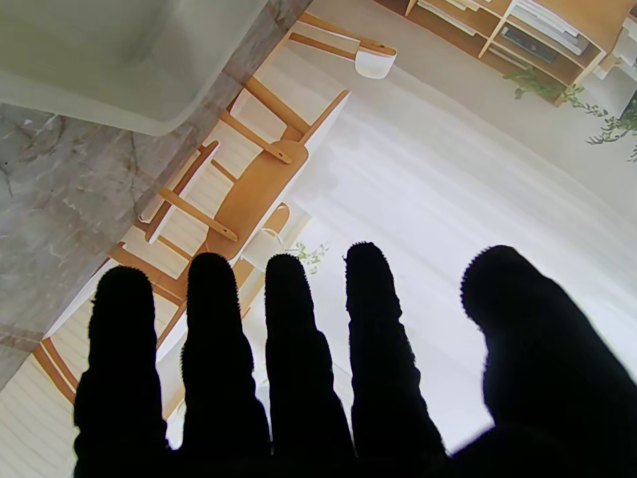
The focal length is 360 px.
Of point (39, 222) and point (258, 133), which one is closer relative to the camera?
point (39, 222)

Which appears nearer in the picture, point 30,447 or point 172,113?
point 172,113

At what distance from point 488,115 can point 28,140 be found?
1.495 ft

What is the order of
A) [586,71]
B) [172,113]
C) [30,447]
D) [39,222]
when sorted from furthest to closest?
[586,71]
[30,447]
[39,222]
[172,113]

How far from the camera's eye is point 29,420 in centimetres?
40.9

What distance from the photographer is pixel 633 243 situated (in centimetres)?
42.6

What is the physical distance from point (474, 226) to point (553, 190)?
0.106m

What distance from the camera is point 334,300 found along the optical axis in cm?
42.9

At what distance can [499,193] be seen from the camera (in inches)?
17.03

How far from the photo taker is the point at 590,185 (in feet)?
1.417

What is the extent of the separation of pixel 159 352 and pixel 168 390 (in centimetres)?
4.6

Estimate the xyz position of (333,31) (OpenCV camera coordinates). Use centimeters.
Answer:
(2.0, -27.5, 48.0)

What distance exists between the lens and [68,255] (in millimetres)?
344

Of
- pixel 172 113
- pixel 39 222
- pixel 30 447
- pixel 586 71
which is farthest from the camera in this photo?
pixel 586 71

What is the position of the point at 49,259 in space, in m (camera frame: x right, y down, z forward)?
(-0.234, 0.018, 0.317)

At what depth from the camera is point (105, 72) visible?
0.212 metres

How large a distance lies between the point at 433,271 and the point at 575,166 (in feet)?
0.716

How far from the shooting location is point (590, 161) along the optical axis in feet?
1.430

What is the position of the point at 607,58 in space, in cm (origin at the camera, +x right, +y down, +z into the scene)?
(37.2, -23.2, 45.6)

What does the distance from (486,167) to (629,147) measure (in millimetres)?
187

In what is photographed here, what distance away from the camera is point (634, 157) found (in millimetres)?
442

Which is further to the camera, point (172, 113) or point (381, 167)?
point (381, 167)

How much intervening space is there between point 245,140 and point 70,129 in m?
0.250
